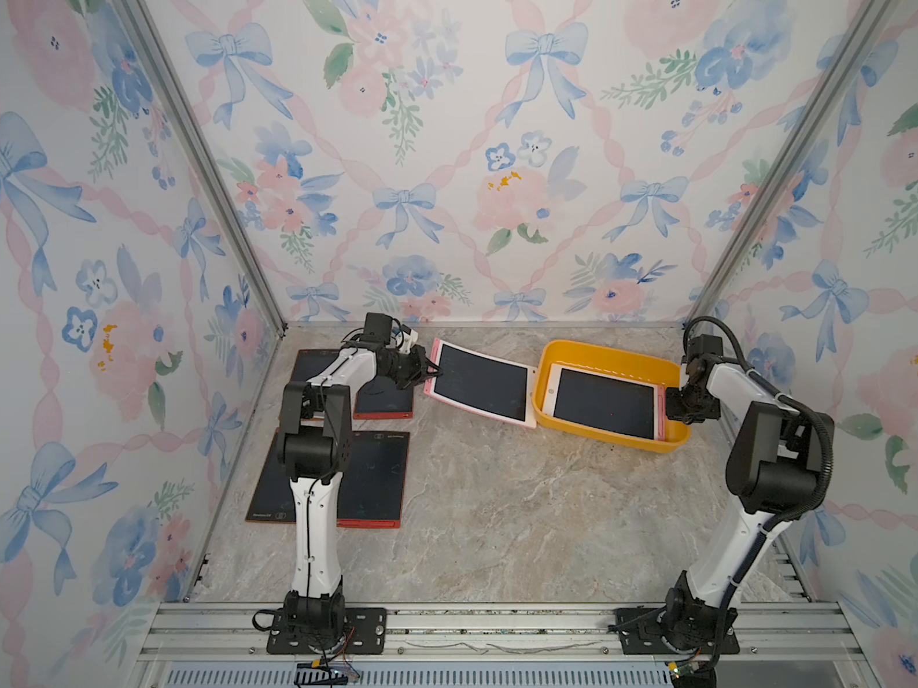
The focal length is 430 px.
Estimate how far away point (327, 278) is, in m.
1.140
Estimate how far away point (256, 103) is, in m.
0.819
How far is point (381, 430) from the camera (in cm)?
101.5
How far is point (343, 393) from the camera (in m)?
0.614
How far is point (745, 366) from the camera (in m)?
0.710
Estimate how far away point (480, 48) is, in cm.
76.8
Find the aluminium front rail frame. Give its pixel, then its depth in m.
(430, 648), 0.742 m
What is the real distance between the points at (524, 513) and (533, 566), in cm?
10.3
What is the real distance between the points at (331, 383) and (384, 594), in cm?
42.6
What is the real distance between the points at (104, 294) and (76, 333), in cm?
7.9
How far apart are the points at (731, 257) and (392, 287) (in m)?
0.859
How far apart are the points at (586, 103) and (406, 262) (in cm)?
52.7
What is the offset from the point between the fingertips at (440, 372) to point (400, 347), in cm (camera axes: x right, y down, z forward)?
-8.4, -5.5, -8.4
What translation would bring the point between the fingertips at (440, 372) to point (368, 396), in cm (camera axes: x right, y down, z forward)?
-18.1, 6.1, 4.2
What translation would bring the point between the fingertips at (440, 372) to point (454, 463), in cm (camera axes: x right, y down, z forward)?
3.6, 20.2, -7.1
